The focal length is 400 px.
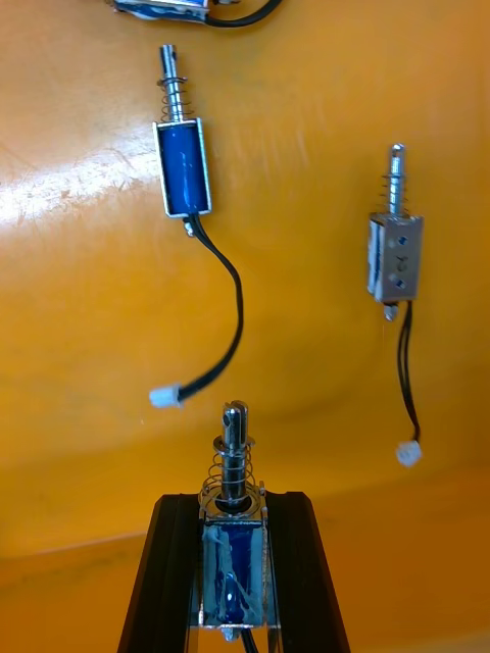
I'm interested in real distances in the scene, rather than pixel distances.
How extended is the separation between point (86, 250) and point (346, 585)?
6.46 inches

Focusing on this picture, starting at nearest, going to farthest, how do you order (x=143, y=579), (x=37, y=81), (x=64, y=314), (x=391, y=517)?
(x=143, y=579) → (x=37, y=81) → (x=64, y=314) → (x=391, y=517)

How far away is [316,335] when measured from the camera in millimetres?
165

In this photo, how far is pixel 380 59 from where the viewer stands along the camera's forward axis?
0.434ft

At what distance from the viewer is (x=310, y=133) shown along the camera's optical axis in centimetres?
13.9

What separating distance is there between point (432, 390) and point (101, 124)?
169 mm

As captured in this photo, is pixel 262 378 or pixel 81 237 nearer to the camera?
pixel 81 237

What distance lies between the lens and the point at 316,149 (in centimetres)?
14.1

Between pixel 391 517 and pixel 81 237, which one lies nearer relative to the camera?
pixel 81 237

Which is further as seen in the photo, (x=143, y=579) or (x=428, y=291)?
(x=428, y=291)

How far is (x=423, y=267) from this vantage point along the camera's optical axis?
0.514 feet

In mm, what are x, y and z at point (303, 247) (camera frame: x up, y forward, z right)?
(26, 152, 26)

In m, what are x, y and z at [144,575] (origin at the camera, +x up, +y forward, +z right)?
(-0.049, 0.075, -0.017)

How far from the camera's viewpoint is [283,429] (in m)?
0.179

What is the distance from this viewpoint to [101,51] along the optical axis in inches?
5.06

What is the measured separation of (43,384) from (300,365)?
108 millimetres

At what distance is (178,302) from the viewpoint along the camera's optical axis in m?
0.158

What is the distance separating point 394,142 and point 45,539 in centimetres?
23.4

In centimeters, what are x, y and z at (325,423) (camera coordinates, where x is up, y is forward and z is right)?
(-4.8, 17.9, 4.0)

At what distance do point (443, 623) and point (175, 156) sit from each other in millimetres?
183

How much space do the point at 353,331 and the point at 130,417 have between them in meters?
0.102

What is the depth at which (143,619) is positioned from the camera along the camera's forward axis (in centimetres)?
6.7

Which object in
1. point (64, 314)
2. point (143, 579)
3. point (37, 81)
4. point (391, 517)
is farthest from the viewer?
point (391, 517)
